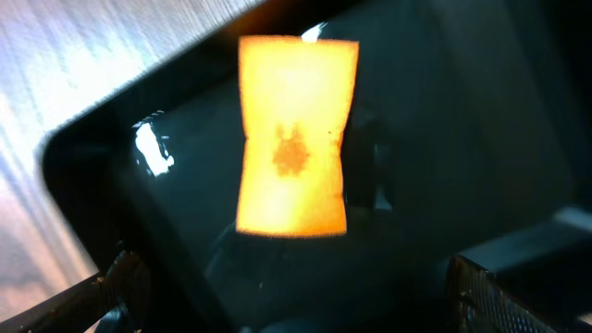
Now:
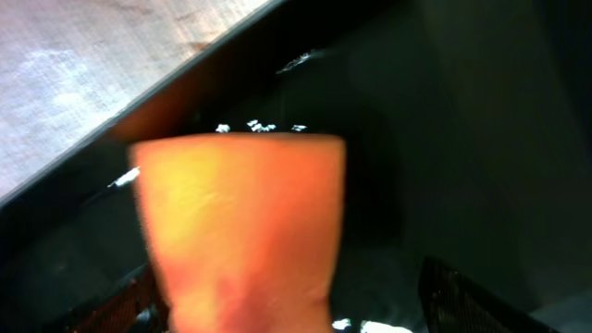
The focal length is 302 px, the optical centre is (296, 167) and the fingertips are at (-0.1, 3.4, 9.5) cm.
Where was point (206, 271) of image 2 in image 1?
[270, 118]
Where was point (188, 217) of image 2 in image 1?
[265, 84]
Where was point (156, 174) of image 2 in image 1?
[251, 55]
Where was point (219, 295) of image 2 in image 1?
[277, 130]
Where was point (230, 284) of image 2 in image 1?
[283, 127]
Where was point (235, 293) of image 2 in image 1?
[285, 134]
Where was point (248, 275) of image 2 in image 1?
[294, 122]
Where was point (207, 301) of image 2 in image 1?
[270, 134]
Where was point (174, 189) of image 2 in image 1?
[260, 66]
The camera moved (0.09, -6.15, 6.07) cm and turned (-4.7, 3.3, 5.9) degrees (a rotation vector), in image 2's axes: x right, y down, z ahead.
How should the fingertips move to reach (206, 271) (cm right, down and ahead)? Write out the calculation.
Match in image 1: (270, 118)
Lens distortion: small
Without the rotation = (270, 118) rotated by (4.7, -3.3, -5.9) degrees = (245, 96)
Parallax in y = 96 - 271 = -175 px
Pixels from centre = 96 - 167 = -71 px
Depth = (focal length * move down - pixels from centre * move ahead) / parallax = (302 * (-6.15) - (-71) * 6.07) / (-175) = (-1857.3 - (-430.97)) / (-175) = -1426.33 / (-175) = 8.2 cm
Right of the camera = (x - centre x) * depth / focal length = (206 - 296) * 8.2 / 302 = -2.4 cm
Down from the camera = (y - centre y) * depth / focal length = (271 - 167) * 8.2 / 302 = 2.8 cm
From the fingertips = (right, down, depth) - fingertips = (-2.4, 2.8, 8.2) - (-0.1, 3.4, 9.5) = (-2.3, -0.6, -1.3) cm
Between the fingers? maybe
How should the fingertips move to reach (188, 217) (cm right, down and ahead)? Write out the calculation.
Match in image 1: (265, 84)
Lens distortion: small
Without the rotation = (265, 84) rotated by (4.7, -3.3, -5.9) degrees = (236, 61)
Parallax in y = 61 - 217 = -156 px
Pixels from centre = 61 - 167 = -106 px
Depth = (focal length * move down - pixels from centre * move ahead) / parallax = (302 * (-6.15) - (-106) * 6.07) / (-156) = (-1857.3 - (-643.42)) / (-156) = -1213.88 / (-156) = 7.8 cm
Right of the camera = (x - centre x) * depth / focal length = (188 - 296) * 7.8 / 302 = -2.8 cm
Down from the camera = (y - centre y) * depth / focal length = (217 - 167) * 7.8 / 302 = 1.3 cm
From the fingertips = (right, down, depth) - fingertips = (-2.8, 1.3, 7.8) - (-0.1, 3.4, 9.5) = (-2.7, -2.1, -1.7) cm
Between the fingers? no
